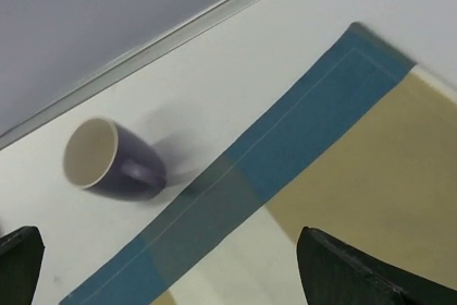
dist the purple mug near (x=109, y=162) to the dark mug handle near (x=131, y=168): 3.6 cm
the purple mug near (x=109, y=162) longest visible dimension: 11.4 cm
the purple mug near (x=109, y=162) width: 7.1 cm
